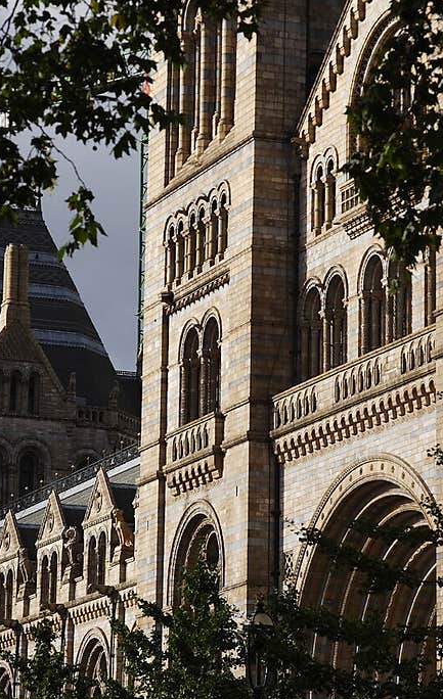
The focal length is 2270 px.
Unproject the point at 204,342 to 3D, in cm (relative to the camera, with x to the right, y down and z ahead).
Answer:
(-41, -16, 5394)

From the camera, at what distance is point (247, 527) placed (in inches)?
1960

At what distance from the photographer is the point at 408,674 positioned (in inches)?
1138

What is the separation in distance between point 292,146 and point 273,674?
1803cm

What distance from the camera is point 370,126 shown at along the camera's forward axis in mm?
23446

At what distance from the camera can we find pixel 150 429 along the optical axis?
56141mm

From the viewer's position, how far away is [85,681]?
50.5 m

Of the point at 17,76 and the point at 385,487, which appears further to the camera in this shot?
the point at 385,487

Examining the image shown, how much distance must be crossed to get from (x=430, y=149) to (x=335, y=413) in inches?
907

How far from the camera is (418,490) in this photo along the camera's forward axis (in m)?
43.1

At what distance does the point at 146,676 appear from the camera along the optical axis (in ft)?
130

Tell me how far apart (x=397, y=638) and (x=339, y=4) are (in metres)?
25.7

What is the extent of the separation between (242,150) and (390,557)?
13.5 metres

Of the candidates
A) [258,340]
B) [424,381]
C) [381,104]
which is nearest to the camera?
[381,104]

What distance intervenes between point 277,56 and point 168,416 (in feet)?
31.6

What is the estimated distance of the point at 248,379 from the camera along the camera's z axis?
5053cm

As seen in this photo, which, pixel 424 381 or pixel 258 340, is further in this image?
pixel 258 340

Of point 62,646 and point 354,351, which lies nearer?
point 354,351

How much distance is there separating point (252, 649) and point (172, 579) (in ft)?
74.8

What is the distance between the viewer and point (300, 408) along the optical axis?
160 feet

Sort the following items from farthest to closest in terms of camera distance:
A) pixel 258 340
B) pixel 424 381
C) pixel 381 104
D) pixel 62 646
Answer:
pixel 62 646 > pixel 258 340 > pixel 424 381 > pixel 381 104

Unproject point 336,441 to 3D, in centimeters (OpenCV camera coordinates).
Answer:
(236, 191, 4691)

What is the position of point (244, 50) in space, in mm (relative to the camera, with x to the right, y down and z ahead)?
(520, -6908, 52324)
